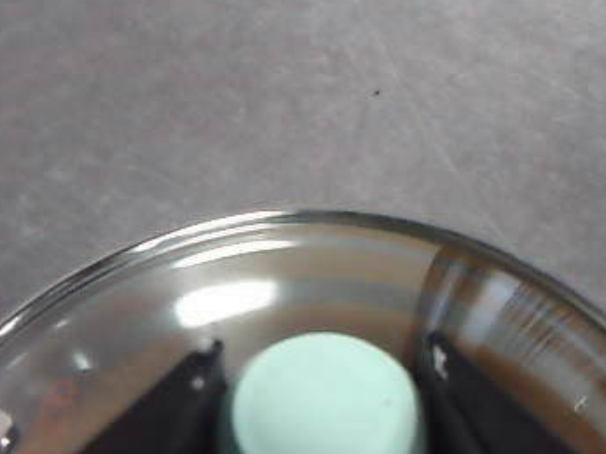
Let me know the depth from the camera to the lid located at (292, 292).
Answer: That's 185 mm.
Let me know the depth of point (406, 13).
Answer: That's 556 mm.
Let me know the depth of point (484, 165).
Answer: That's 438 mm.
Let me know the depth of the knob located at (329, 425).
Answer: That's 114 mm.
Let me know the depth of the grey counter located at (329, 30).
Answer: That's 538 mm.
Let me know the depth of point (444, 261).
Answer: That's 187 mm.
